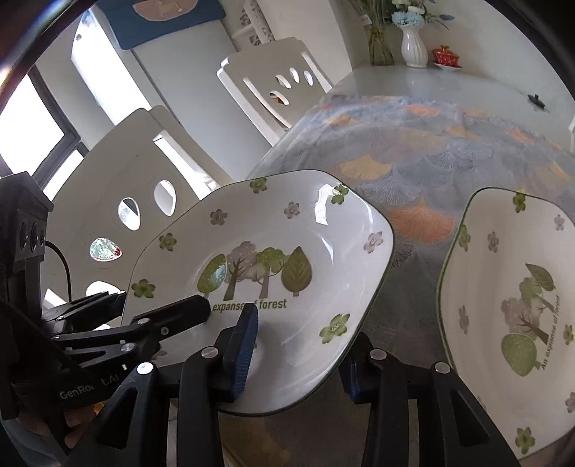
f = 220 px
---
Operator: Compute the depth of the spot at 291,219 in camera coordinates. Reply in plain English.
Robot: Around 178 millimeters.
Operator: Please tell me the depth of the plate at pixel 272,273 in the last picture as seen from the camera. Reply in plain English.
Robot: I'd estimate 159 millimeters.
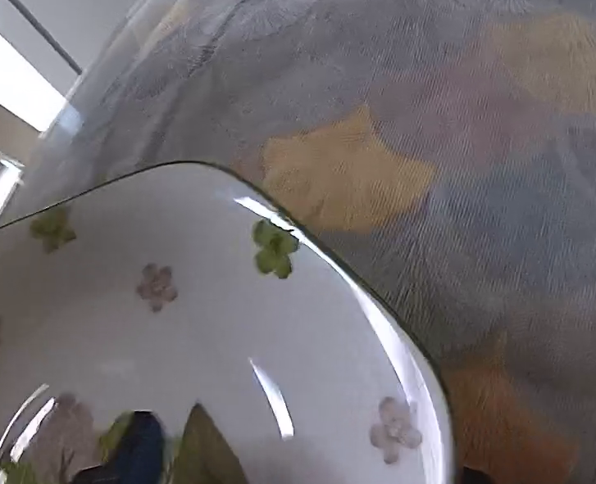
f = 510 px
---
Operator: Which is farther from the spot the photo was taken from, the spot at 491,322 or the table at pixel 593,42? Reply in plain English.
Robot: the table at pixel 593,42
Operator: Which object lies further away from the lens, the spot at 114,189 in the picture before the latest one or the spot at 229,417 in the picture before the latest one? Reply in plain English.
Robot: That would be the spot at 114,189 in the picture before the latest one.
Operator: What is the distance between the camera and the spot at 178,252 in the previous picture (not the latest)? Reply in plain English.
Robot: 186 millimeters or so.
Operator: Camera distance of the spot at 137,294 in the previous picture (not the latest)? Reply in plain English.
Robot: It's roughly 145 millimeters from the lens.
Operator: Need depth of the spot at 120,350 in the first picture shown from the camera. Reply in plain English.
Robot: Estimated at 68 millimeters.
